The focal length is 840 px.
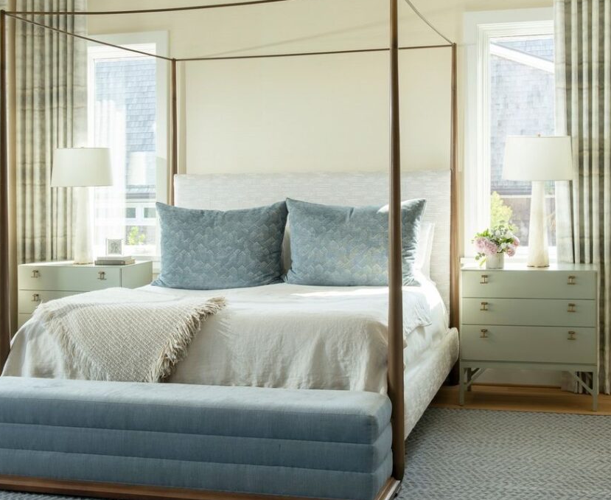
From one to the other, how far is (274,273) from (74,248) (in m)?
1.58

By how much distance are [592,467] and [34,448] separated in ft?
7.21

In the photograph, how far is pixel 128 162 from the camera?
555cm

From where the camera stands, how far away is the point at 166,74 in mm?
5403

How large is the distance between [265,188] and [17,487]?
252 cm

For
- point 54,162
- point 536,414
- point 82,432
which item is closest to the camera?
point 82,432

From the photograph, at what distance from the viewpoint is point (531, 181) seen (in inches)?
188

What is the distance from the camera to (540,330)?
4402 mm

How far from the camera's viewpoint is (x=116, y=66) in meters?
5.57

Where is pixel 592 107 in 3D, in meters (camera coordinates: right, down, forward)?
(1.58, -0.79, 4.64)

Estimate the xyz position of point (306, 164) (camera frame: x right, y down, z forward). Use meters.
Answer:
(0.01, -0.53, 5.22)

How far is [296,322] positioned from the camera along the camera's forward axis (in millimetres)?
3244

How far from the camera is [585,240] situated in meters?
4.65

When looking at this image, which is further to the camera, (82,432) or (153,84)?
(153,84)

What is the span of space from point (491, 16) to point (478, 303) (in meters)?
1.71

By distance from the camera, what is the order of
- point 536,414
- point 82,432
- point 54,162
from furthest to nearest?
point 54,162 > point 536,414 > point 82,432

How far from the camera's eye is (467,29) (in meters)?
4.93

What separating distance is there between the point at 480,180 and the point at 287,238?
1.22 meters

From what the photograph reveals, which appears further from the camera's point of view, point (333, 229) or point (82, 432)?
point (333, 229)

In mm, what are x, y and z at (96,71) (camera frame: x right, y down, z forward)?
(-1402, -1196, 5608)

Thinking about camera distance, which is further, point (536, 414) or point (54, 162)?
point (54, 162)

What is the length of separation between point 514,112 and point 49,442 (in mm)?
3306

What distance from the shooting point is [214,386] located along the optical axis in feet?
10.4
